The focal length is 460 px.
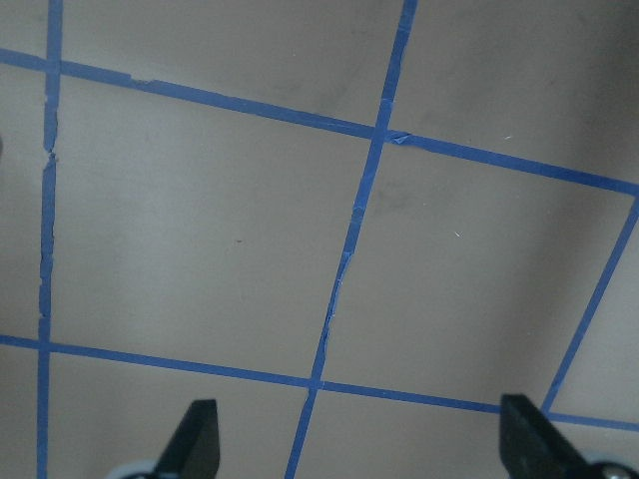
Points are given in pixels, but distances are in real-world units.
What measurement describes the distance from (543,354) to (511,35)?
0.288 metres

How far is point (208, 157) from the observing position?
0.358m

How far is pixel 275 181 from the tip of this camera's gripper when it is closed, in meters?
0.238

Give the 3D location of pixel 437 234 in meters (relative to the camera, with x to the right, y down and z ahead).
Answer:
(0.099, -0.006, 0.392)

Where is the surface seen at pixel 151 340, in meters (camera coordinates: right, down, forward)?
(-0.150, 0.088, 0.410)

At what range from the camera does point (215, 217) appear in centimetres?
37.5

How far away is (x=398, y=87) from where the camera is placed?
0.349m

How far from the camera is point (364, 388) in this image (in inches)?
17.42

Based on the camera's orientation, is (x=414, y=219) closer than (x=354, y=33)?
No

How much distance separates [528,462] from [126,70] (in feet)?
1.115

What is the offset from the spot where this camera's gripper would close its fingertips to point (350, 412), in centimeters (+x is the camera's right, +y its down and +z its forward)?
(1.7, 10.9, 29.1)

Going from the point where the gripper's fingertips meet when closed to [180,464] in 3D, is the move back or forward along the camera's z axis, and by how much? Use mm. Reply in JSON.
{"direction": "back", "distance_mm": 51}

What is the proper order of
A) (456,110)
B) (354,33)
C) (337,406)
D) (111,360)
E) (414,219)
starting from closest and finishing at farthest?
(354,33), (456,110), (414,219), (111,360), (337,406)

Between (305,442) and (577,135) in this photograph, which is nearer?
(577,135)

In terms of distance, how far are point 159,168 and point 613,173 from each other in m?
0.368

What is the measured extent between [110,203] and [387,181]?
0.724 feet

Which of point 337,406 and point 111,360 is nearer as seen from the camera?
point 111,360

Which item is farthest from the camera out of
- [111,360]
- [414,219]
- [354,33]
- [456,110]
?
[111,360]

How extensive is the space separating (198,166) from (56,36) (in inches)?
5.09

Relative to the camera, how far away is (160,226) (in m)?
0.374

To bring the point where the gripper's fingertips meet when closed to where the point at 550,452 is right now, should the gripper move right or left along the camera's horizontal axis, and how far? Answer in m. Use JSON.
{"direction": "right", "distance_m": 0.044}

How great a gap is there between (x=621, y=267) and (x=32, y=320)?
20.44 inches

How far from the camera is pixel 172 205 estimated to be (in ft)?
1.211

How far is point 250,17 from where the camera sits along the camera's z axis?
32.6 centimetres

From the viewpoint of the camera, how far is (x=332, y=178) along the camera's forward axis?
1.214 ft

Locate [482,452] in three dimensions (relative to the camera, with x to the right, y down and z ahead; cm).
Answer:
(16.8, 21.9, 48.0)

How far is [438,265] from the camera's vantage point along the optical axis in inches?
15.85
